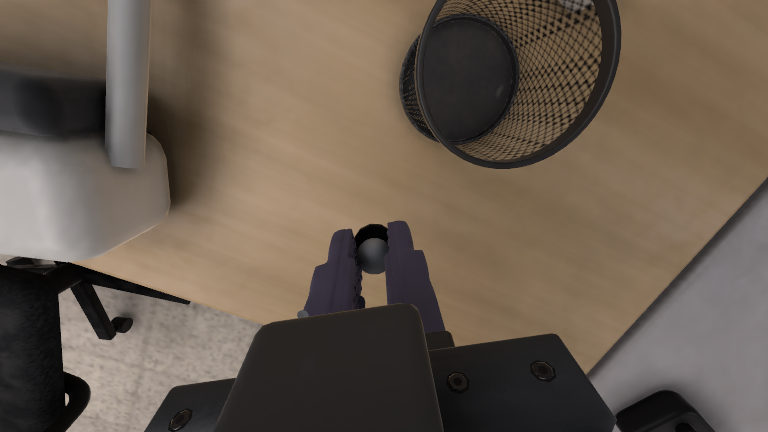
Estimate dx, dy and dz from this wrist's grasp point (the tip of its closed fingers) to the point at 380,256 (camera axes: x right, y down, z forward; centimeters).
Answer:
(0.4, 0.3, -1.5)

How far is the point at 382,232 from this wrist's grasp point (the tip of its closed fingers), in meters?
0.010

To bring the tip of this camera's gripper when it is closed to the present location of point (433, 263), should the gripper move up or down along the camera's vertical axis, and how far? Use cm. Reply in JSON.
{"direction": "down", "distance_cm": 2.6}

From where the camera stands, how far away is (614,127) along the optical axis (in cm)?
22.2

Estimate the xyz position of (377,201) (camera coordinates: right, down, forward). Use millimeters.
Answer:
(-5, -12, 238)

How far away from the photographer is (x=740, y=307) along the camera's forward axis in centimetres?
28.6

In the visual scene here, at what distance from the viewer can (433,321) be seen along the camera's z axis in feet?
0.290

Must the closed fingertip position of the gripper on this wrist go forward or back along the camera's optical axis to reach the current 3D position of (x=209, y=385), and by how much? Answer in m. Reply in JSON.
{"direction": "back", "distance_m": 0.087}

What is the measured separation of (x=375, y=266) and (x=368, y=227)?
0.026m

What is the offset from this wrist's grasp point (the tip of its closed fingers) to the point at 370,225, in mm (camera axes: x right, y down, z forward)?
(-2, -12, 3)

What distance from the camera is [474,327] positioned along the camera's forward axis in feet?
0.939

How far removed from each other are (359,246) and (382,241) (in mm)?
12

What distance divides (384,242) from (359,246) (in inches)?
0.52

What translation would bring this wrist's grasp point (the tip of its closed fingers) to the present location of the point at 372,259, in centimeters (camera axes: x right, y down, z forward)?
(0.0, 0.4, -1.5)

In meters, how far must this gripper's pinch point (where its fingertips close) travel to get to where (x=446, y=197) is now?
0.104

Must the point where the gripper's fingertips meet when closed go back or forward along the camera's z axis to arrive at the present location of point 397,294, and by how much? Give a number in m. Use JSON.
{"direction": "back", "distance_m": 0.055}

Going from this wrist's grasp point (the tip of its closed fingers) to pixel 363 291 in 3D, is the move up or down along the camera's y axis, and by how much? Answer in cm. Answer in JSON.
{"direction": "down", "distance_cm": 5.3}

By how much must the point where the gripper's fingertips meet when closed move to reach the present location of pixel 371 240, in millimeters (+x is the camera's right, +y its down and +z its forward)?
(-1, -4, -10)

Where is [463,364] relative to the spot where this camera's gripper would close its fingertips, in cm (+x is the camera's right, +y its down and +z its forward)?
(2.3, 1.6, -9.3)

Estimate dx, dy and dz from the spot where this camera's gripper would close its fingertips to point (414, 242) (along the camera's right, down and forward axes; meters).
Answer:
(0.032, 0.006, 0.094)
